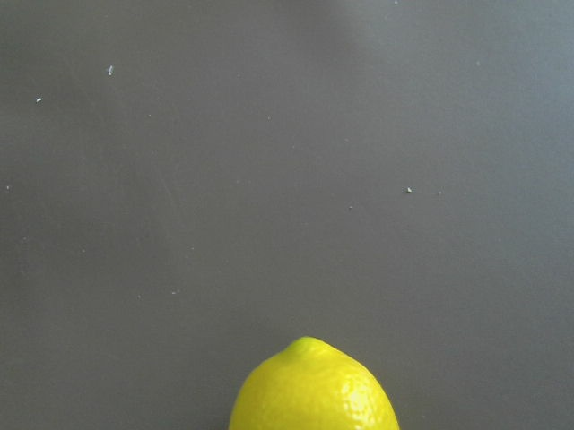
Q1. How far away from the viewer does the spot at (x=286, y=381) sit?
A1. 14.8 centimetres

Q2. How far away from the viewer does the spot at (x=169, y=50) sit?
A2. 27.1 centimetres

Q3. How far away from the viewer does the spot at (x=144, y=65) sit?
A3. 26.7 centimetres

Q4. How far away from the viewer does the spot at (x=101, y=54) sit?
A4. 27.2 centimetres

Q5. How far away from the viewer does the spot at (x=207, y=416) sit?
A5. 19.5 centimetres

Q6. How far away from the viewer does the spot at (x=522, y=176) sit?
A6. 23.1 centimetres

